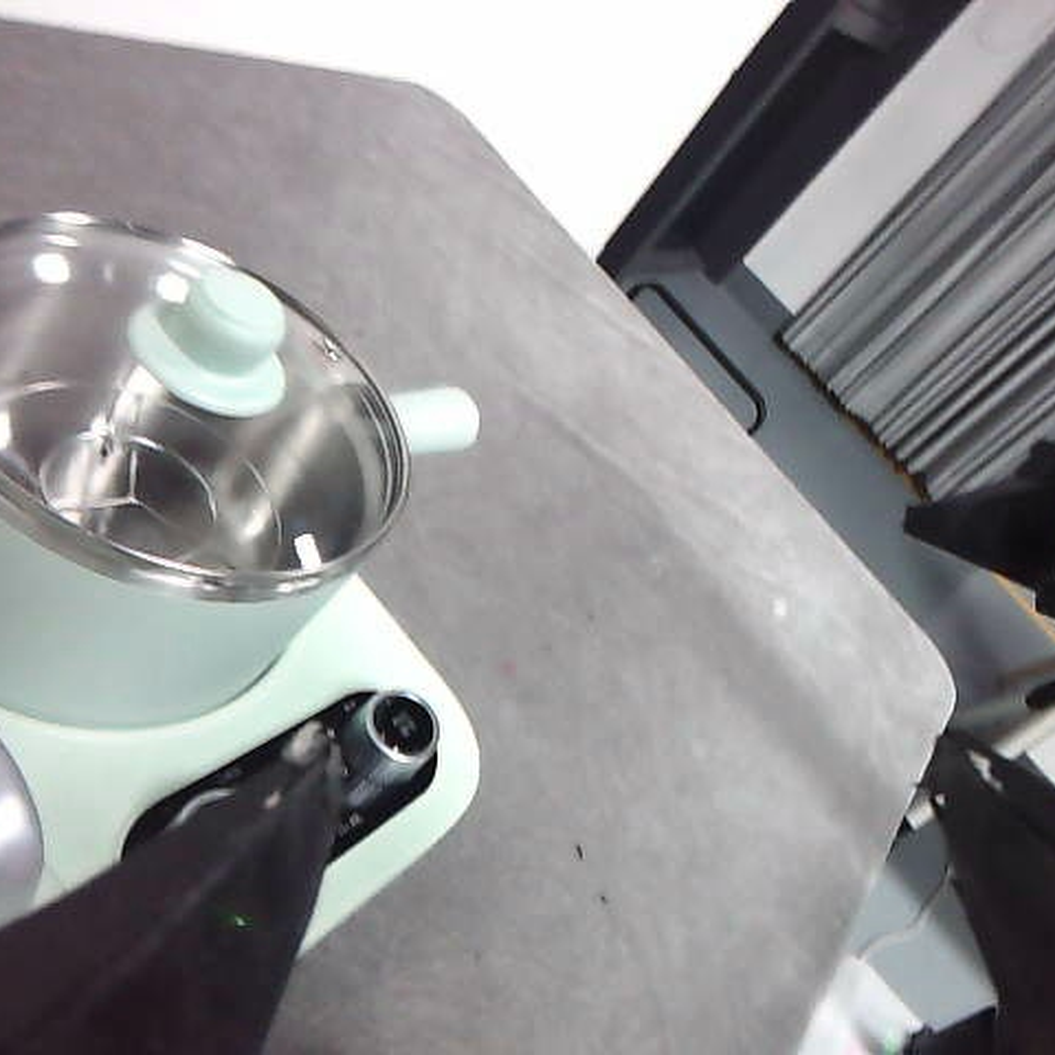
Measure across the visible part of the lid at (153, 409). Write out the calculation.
Actual size ~ 10.2 cm
Endpoints: (61, 552), (242, 272)
Size in the image = sqrt((242 - 61)**2 + (552 - 272)**2) = 333 px
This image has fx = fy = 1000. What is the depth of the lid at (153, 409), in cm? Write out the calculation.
Distance = focal length * actual size / size in the image = 1000 * 10.2 / 333 = 30.6 cm
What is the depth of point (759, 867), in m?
0.584
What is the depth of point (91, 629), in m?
0.300
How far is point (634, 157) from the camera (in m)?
1.342
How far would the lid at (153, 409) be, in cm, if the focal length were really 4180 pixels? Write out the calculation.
Distance = focal length * actual size / size in the image = 4180 * 10.2 / 333 = 128.0 cm
